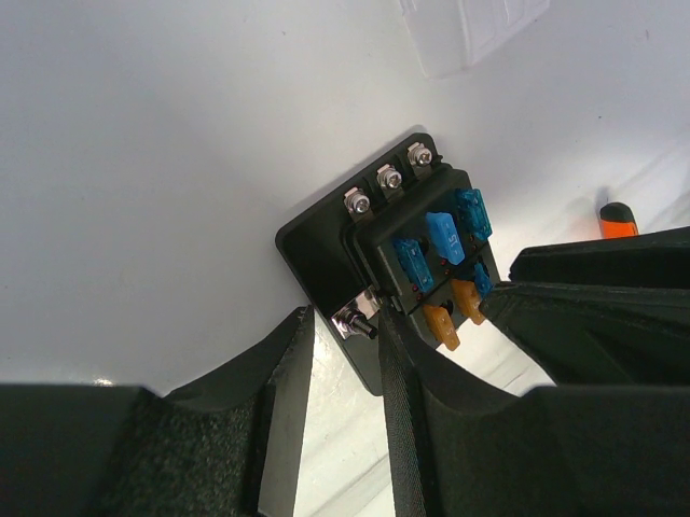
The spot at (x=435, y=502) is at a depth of 6.2 centimetres.
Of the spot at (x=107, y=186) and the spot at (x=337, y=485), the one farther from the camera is the spot at (x=337, y=485).
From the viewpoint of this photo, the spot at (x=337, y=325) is 15.8 centimetres away.
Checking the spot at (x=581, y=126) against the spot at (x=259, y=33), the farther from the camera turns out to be the spot at (x=581, y=126).
